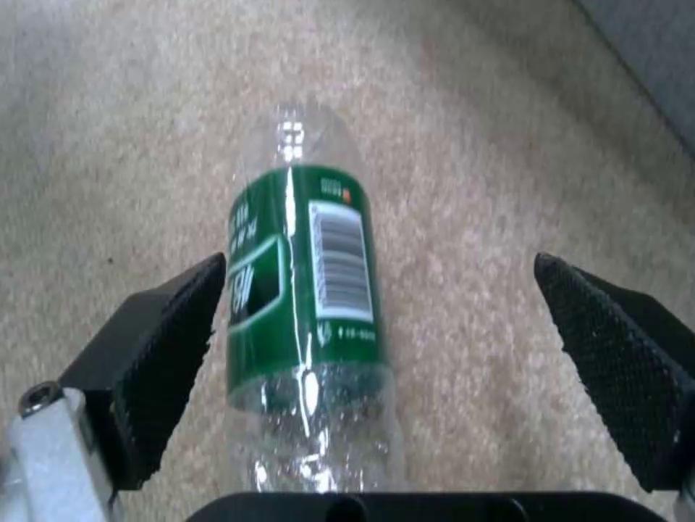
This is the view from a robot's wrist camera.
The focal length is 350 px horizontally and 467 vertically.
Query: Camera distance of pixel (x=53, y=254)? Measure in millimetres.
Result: I'd estimate 196 mm.
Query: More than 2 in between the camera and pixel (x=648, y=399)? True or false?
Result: True
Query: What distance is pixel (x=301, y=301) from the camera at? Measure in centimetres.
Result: 11.0 cm or so.
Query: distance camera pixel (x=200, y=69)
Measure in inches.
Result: It's roughly 9.8 in from the lens.
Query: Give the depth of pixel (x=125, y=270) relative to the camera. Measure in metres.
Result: Somewhere near 0.190 m.
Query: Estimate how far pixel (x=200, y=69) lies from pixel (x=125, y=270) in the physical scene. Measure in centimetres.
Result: About 12.1 cm, straight-line.
